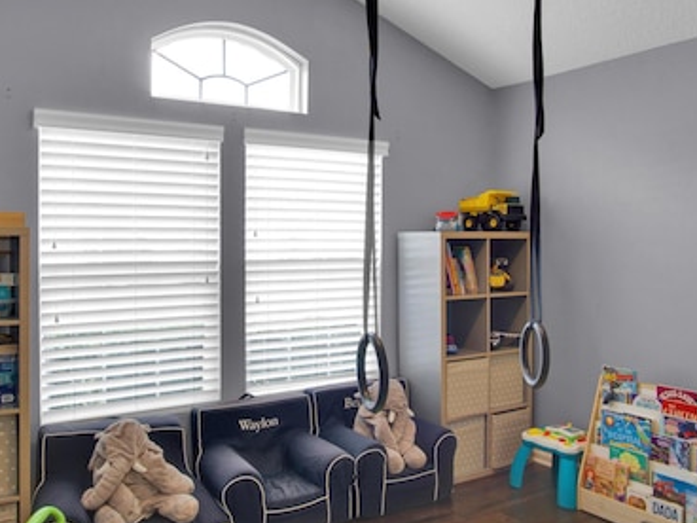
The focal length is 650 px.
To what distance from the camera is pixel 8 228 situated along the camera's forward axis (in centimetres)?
262

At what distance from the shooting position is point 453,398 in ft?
13.6

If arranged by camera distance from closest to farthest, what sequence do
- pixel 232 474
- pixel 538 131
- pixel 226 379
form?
pixel 538 131 < pixel 232 474 < pixel 226 379

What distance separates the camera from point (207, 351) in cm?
372

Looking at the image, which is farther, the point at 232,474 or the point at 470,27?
the point at 470,27

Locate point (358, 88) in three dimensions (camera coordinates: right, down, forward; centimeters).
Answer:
(6, -112, 417)

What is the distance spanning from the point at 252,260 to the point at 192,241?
40 cm

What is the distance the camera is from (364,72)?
4.18 metres

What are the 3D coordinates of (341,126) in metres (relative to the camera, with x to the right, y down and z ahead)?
(-0.04, -0.86, 4.12)

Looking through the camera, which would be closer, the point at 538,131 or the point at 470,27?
the point at 538,131

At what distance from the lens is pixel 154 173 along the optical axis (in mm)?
3485

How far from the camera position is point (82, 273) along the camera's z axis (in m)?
3.32

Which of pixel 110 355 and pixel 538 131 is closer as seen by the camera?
pixel 538 131

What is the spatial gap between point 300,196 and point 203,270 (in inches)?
30.1

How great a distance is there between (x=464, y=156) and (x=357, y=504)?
2.49 metres

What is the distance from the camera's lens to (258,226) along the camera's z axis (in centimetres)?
386

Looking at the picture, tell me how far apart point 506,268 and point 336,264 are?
1263 millimetres

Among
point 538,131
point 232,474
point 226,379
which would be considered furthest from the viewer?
point 226,379

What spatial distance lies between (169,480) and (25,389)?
32.1 inches

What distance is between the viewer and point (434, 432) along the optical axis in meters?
3.89

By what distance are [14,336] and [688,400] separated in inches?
131

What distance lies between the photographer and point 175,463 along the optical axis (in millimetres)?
3357

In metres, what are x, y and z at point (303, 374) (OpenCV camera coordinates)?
(-0.28, 0.70, 4.11)
